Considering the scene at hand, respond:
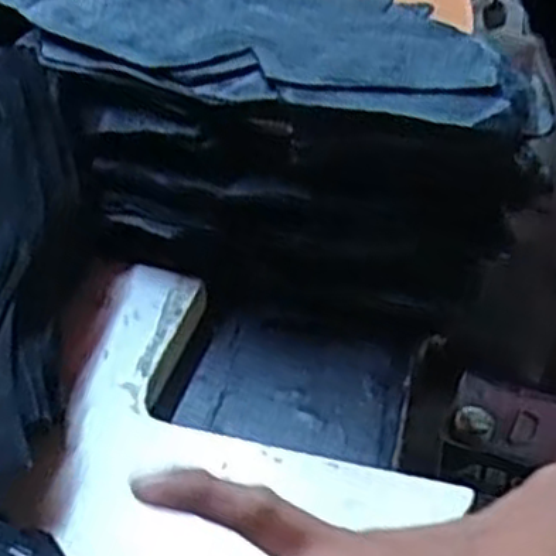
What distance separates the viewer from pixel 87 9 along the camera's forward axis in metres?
0.417

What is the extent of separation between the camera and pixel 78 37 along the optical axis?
0.401 metres

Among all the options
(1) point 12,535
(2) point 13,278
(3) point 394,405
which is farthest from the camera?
(3) point 394,405

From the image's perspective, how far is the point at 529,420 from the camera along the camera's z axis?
39.89 inches

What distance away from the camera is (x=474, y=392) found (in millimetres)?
1050

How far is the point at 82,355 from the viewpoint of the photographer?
0.392 metres

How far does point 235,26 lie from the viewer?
403 millimetres

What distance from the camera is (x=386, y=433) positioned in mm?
377

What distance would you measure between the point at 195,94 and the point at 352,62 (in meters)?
0.061

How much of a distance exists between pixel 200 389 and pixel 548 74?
1.095m

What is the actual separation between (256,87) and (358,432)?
141 millimetres

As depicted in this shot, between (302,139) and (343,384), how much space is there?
105mm

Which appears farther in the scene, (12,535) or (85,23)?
(85,23)

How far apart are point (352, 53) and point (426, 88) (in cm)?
3.6

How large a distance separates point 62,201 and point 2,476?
114mm

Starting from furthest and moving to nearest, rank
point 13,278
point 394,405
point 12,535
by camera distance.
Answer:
1. point 394,405
2. point 13,278
3. point 12,535

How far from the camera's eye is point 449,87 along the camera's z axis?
1.150 ft

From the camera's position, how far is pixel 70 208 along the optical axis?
384mm

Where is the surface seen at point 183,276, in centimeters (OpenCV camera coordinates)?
(-4.2, 0.0, 42.4)

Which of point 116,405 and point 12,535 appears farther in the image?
point 116,405

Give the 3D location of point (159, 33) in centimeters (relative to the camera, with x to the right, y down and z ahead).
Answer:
(-4.8, -9.9, 40.2)

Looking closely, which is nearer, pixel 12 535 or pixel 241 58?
pixel 12 535

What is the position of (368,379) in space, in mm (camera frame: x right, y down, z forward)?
(39, 44, 399)
